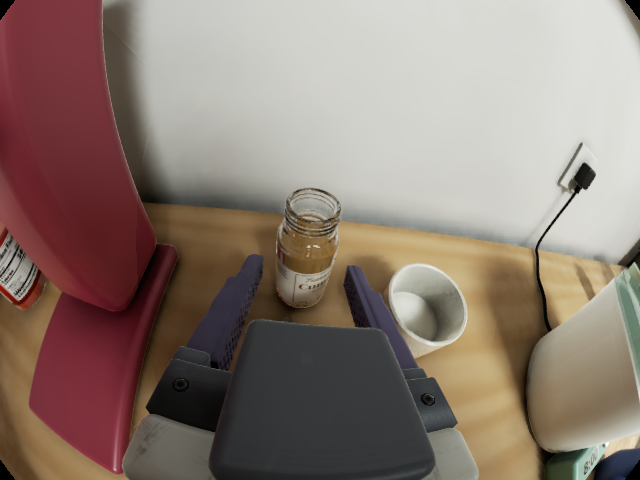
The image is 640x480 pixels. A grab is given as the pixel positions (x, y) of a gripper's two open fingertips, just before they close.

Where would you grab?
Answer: [[261, 234], [354, 250]]

